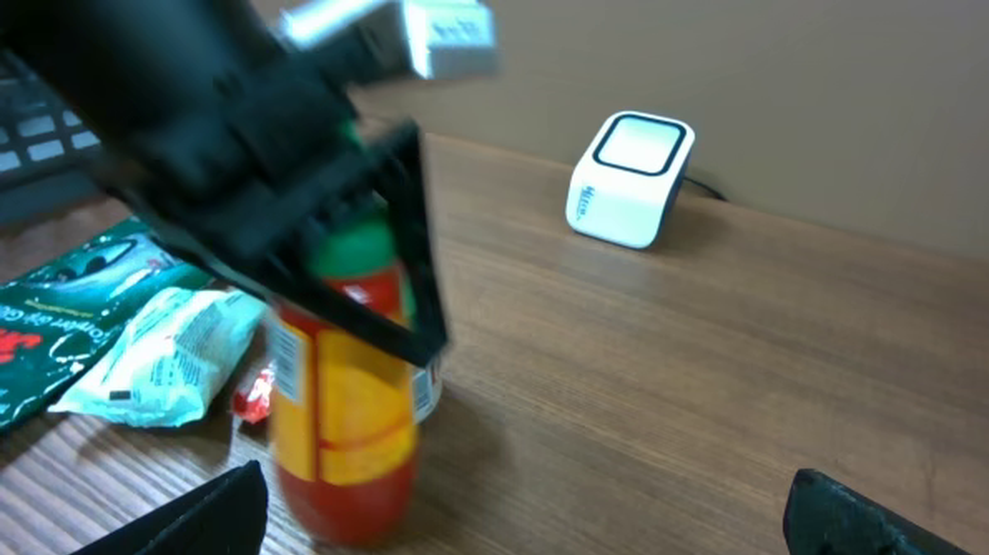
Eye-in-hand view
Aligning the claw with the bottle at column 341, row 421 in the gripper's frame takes 3 in left and 2 in down.
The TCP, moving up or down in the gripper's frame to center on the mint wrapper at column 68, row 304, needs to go 3 in down.
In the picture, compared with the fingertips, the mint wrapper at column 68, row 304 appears higher.
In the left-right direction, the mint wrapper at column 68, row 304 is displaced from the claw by 12 in left.
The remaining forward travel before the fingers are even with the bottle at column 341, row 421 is 3 in.
